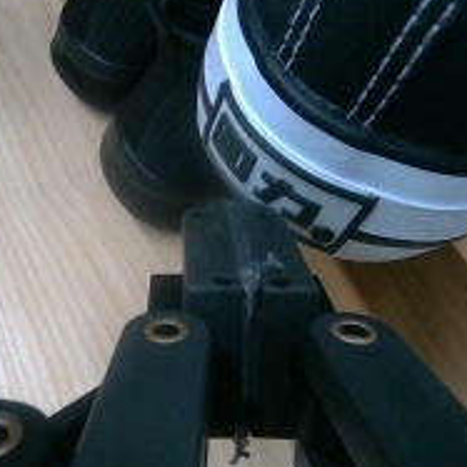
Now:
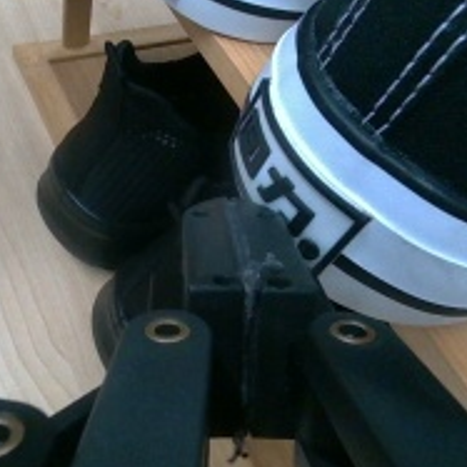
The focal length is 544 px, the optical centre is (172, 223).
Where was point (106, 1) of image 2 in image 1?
out of view
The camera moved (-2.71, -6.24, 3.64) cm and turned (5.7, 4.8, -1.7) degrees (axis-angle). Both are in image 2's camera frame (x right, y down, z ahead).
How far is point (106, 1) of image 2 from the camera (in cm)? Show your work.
Match in image 1: out of view, so can't triangulate
Depth ≈ 46.2 cm
